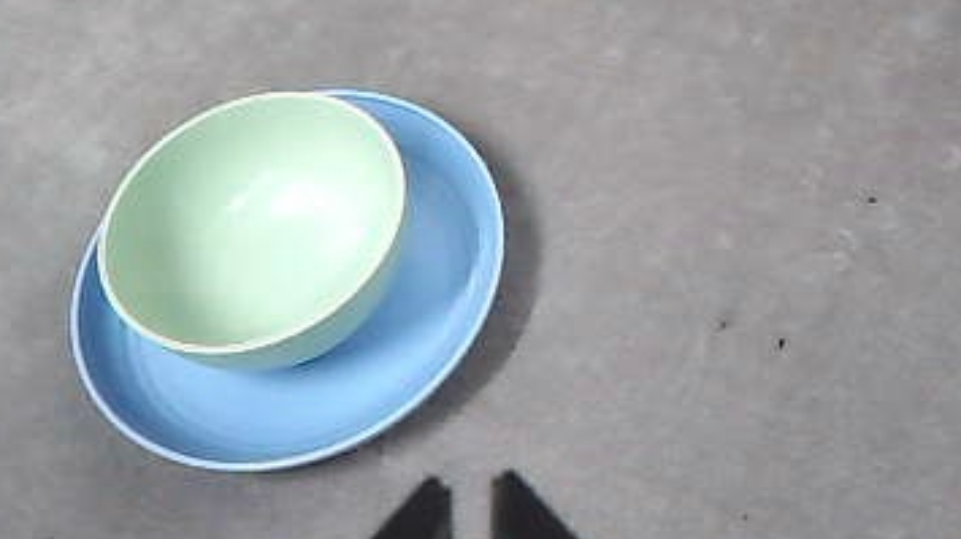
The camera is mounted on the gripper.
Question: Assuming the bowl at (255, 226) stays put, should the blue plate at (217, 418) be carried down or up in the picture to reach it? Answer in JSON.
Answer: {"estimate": "up"}

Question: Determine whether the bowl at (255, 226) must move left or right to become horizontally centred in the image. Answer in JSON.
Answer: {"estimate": "right"}

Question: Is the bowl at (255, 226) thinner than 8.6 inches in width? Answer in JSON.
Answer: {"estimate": true}

